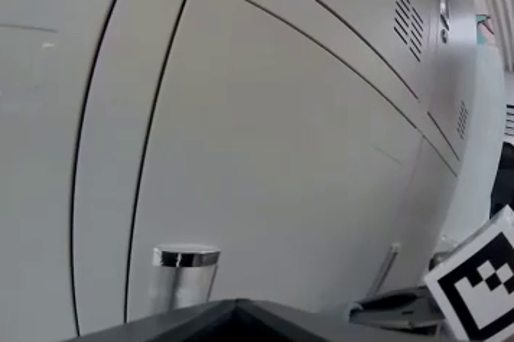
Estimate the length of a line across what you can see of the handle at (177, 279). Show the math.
Physical size ≈ 4.1 cm
Edge pixels: (150, 279), (214, 279)
Apparent size = 214 - 150 = 64 px
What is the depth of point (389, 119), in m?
0.174
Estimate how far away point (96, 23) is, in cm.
7.1
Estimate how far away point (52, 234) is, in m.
0.090
